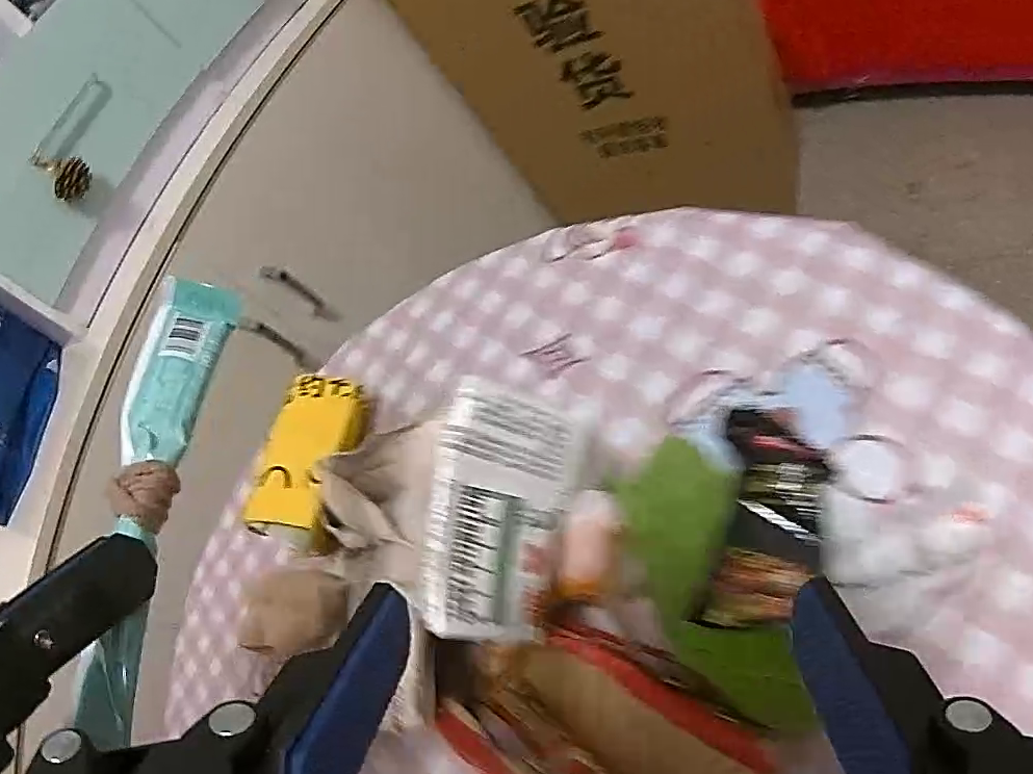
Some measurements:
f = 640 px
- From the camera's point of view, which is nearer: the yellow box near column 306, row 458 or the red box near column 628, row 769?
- the red box
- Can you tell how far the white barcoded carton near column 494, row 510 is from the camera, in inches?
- ~7.4 inches
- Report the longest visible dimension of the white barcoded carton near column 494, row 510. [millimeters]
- ~75 millimeters
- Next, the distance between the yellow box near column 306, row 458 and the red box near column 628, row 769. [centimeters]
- ~22.1 centimeters
